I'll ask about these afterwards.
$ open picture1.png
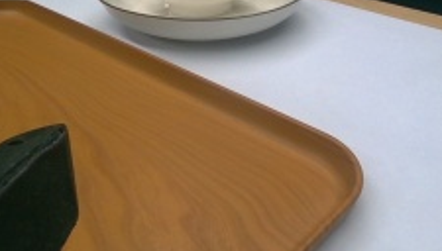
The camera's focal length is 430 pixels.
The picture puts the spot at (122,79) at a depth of 0.283 m.
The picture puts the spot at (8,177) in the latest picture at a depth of 0.070 m.
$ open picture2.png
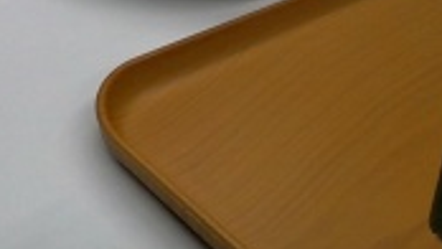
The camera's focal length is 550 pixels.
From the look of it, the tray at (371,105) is 0.218 m from the camera.
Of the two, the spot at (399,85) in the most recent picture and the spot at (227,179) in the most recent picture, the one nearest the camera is the spot at (227,179) in the most recent picture.
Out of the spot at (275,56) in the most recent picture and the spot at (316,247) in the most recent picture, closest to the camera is the spot at (316,247) in the most recent picture.
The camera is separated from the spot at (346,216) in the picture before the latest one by 0.182 m.
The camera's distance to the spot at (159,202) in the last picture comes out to 0.165 m.
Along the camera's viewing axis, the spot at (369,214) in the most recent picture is 0.172 m out.
